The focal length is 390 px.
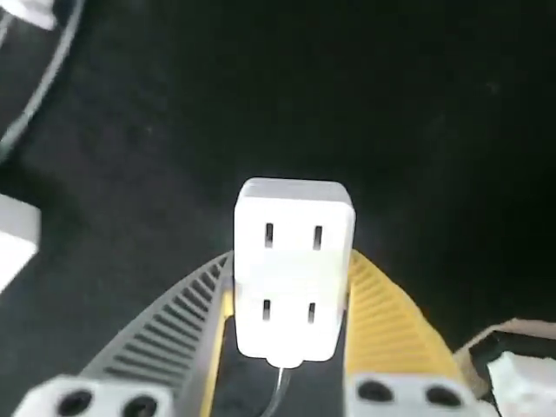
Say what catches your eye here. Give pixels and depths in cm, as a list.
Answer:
- white outlet block [294, 261]: 10.6 cm

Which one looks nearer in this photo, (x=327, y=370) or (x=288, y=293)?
(x=288, y=293)

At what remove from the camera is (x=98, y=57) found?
0.11 meters

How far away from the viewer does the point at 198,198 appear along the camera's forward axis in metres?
0.12

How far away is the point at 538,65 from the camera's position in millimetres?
104

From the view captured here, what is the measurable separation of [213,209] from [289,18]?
0.06m

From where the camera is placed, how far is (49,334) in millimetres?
148

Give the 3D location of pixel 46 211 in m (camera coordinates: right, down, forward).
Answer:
(-0.076, 0.001, 0.129)

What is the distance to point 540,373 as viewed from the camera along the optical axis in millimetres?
129

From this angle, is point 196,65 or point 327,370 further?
point 327,370

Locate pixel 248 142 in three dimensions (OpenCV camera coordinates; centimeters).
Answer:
(-0.9, -2.0, 11.6)

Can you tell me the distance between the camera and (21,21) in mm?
109

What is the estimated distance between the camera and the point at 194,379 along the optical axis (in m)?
0.08

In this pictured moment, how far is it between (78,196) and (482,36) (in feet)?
0.41

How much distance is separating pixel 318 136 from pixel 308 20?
1.21 inches

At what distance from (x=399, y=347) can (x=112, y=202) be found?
95mm

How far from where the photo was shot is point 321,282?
10.8 cm
